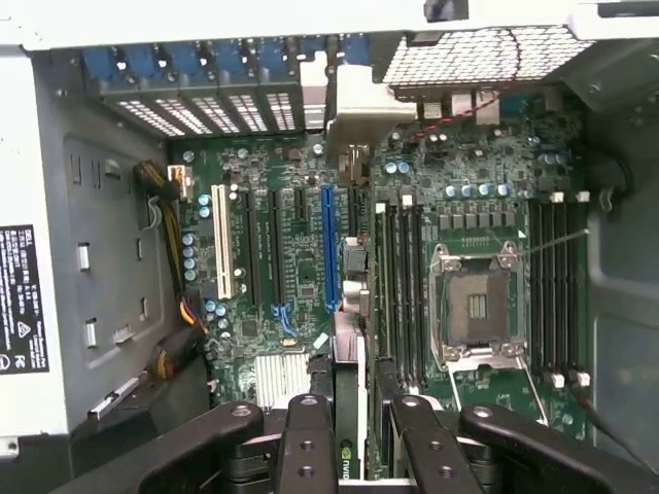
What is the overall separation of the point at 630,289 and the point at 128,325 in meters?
0.338

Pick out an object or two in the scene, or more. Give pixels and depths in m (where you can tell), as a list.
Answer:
- gpu (350, 412)
- blue slot latches (228, 61): 0.193 m
- green motherboard (288, 206): 0.317 m

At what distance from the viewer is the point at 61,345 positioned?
0.178 metres

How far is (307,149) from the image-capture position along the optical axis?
1.036 ft

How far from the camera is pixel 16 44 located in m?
0.164

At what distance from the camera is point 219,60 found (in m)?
0.192

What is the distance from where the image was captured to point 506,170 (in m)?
0.320

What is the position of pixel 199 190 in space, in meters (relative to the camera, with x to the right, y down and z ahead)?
(-0.100, -0.047, 0.314)

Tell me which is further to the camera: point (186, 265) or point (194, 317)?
point (186, 265)

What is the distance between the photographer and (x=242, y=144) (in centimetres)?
31.4

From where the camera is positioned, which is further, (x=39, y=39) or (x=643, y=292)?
(x=643, y=292)

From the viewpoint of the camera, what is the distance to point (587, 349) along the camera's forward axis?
32.9cm

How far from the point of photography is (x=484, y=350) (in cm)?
32.1

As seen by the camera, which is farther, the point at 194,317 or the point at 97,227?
the point at 194,317

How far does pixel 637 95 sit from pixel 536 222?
111 millimetres

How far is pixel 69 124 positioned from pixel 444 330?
11.13 inches

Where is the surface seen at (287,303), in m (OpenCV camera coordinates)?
(-0.032, 0.040, 0.319)

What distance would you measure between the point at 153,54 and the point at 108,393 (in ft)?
0.571
